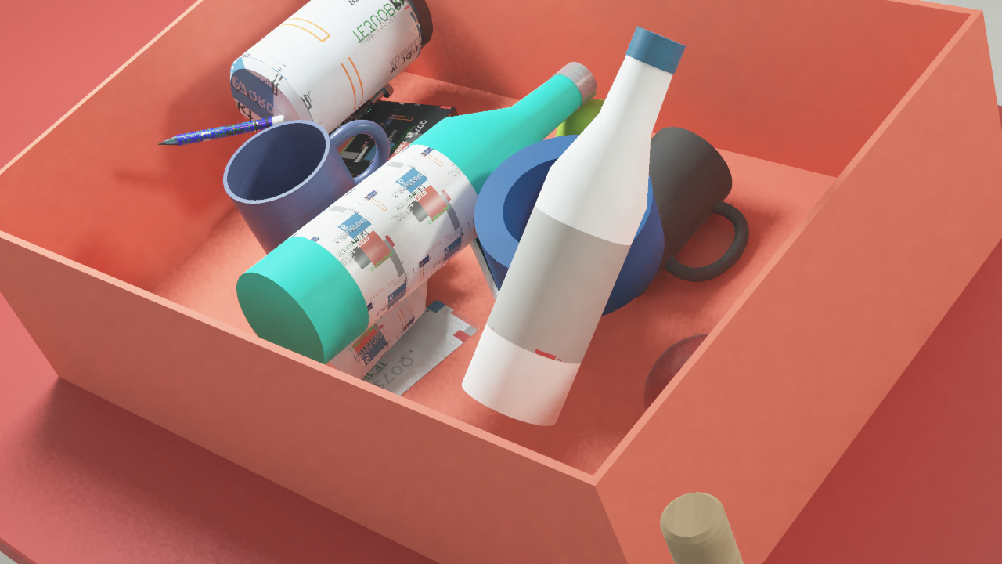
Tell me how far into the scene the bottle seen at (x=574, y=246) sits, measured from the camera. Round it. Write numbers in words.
ninety-seven centimetres
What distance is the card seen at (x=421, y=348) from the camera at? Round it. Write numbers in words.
one hundred twenty-three centimetres
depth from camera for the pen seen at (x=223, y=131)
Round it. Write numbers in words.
one hundred thirty centimetres
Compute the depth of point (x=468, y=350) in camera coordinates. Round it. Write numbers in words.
one hundred twenty-one centimetres
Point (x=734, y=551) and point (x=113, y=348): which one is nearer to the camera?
point (x=734, y=551)
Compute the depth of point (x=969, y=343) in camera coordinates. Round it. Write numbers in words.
one hundred eight centimetres
